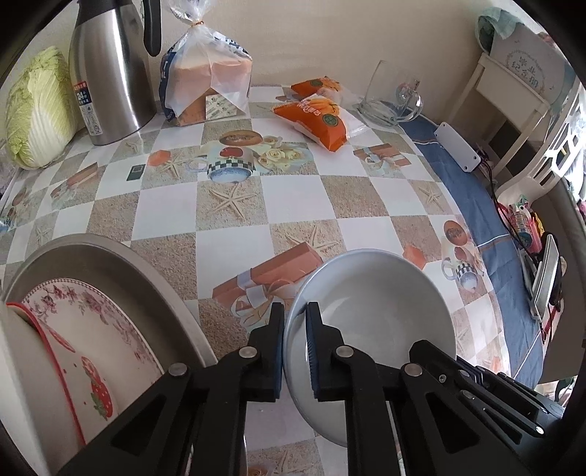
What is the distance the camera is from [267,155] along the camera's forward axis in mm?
244

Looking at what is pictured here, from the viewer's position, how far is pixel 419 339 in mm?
133

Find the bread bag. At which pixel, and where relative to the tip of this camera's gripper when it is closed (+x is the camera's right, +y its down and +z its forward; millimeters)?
[209,81], offset (-98, -237, 66)

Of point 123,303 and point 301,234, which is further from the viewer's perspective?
point 301,234

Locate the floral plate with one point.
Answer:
(84, 330)

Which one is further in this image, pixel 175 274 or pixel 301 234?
pixel 301 234

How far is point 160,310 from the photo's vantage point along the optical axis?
0.339 feet

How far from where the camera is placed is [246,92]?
25.1 cm

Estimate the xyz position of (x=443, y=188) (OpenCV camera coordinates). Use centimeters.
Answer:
(23.9, -10.0, 28.6)

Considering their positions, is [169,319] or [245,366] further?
[169,319]

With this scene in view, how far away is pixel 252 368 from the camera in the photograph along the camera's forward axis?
75 mm

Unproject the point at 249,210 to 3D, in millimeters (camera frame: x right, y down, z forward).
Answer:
(-39, -38, 206)

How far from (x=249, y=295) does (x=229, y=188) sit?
0.364ft

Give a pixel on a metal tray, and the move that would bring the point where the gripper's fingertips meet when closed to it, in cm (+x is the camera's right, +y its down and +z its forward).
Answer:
(110, 264), offset (-11.4, -2.7, -2.3)

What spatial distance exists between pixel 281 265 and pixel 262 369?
0.12 meters

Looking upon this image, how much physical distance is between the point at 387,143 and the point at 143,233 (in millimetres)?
358

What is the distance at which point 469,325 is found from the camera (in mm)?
188

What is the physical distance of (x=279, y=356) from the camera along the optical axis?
8.4 cm

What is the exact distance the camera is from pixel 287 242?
0.20 metres

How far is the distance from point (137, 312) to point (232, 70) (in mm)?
275
